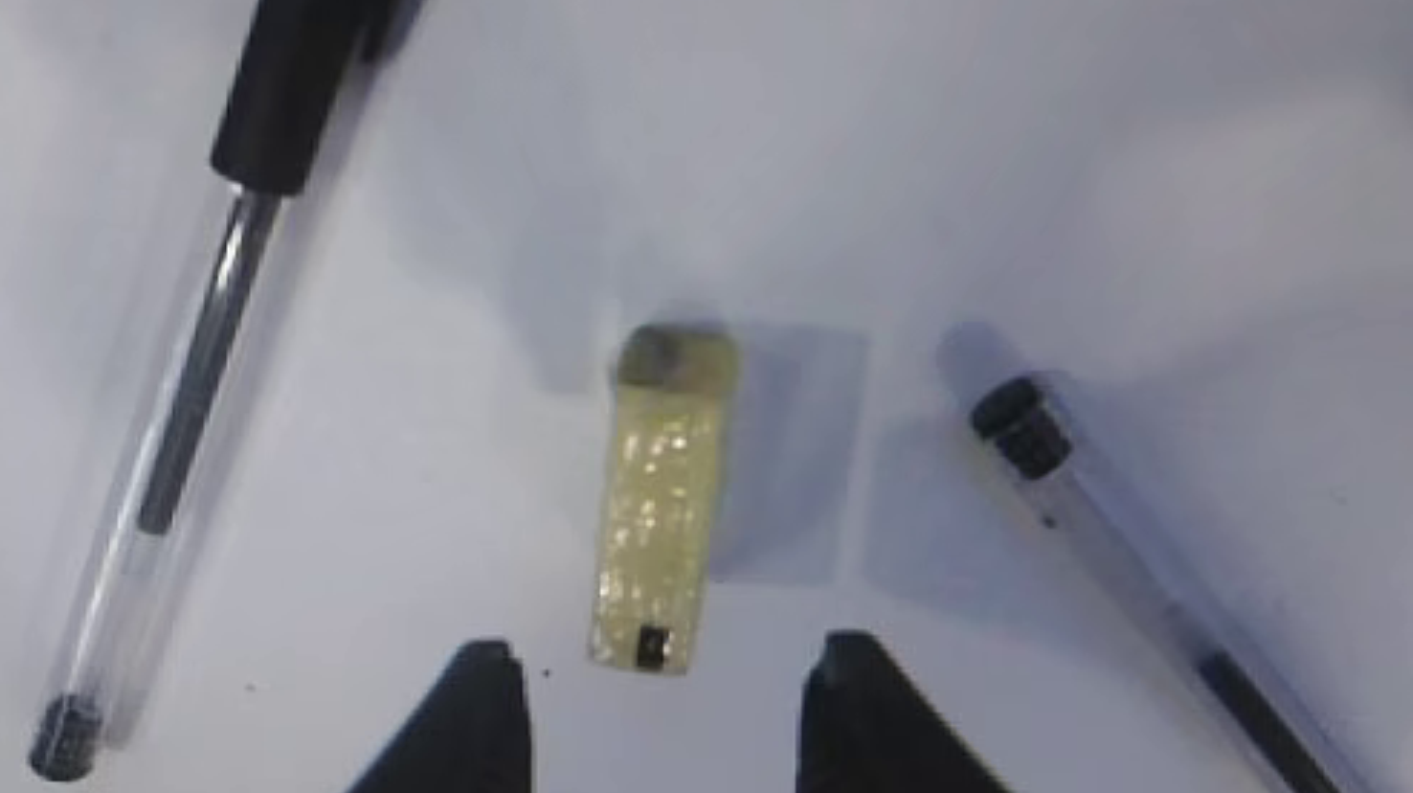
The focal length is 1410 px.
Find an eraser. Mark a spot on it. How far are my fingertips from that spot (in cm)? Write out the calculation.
Where the fingertips would meet: at (655, 678), depth ≈ 12.1 cm
Eraser: at (664, 495), depth ≈ 14.4 cm
Ahead = object depth − fingertip depth = 14.4 − 12.1 = 2.3 cm
Right of the fingertips ≈ 0.1 cm
Down from the fingertips ≈ -1.4 cm
Distance = √(ahead² + right² + down²) = √(2.3² + 0.1² + (-1.4)²) = 2.7 cm
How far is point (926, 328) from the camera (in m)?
0.156
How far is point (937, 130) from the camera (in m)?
0.149
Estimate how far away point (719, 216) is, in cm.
15.4
